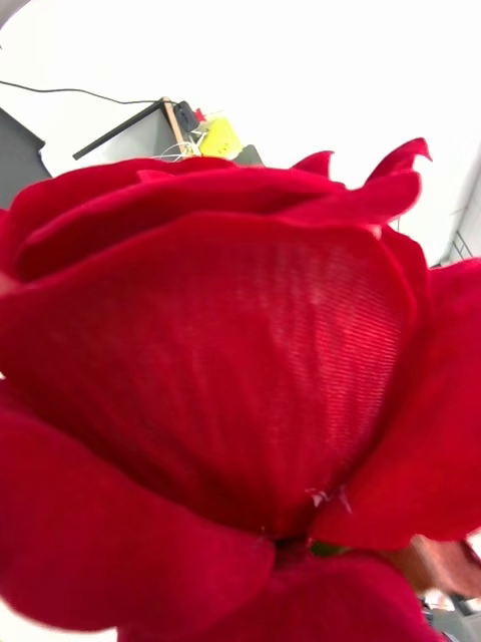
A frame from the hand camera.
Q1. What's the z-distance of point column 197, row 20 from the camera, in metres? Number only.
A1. 1.702

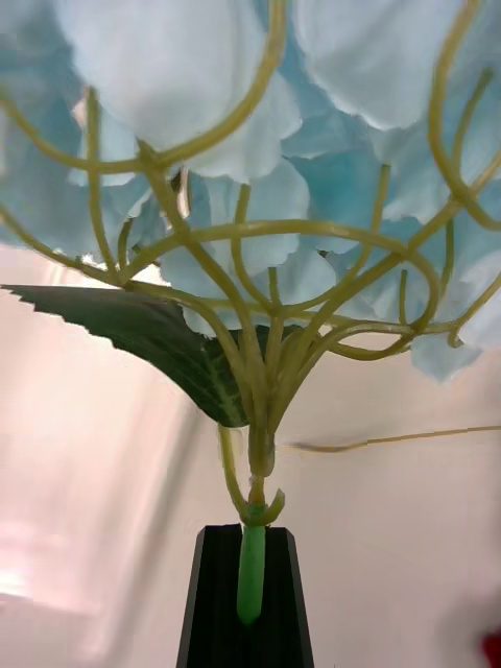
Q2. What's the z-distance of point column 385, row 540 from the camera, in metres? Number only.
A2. 0.326

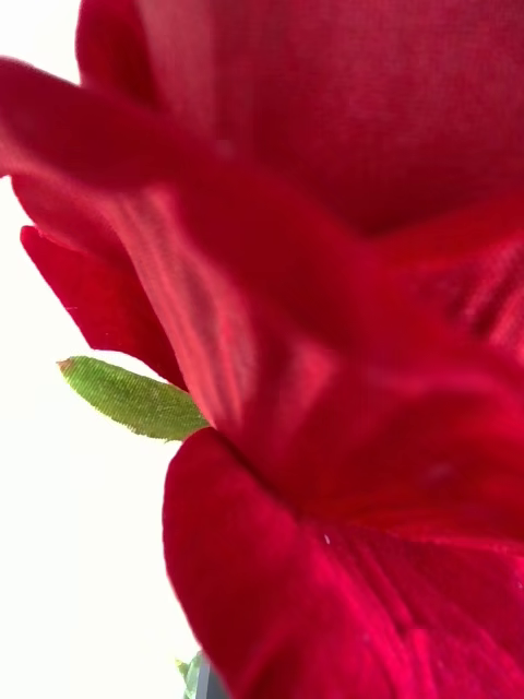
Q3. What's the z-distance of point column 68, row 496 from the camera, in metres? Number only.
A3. 0.193

